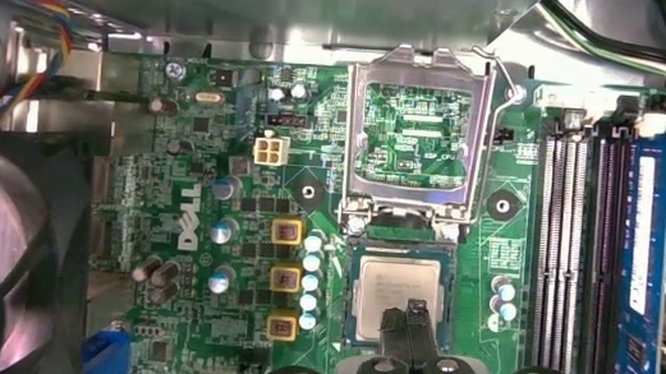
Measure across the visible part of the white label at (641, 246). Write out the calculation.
True span ≈ 5.3 cm
Edge pixels: (637, 311), (647, 157)
Span in pixels = √((647 − 637)² + (311 − 157)²) = 154 px
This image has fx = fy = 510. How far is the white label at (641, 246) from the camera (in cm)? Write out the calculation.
Distance from the camera = focal length × true span ÷ span in pixels = 510 × 5.3 ÷ 154 = 17.6 cm
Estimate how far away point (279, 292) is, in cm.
19.6
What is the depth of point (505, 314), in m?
0.186
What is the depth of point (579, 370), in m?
0.192
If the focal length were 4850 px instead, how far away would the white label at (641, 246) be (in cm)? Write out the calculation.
Distance from the camera = focal length × true span ÷ span in pixels = 4850 × 5.3 ÷ 154 = 166.9 cm
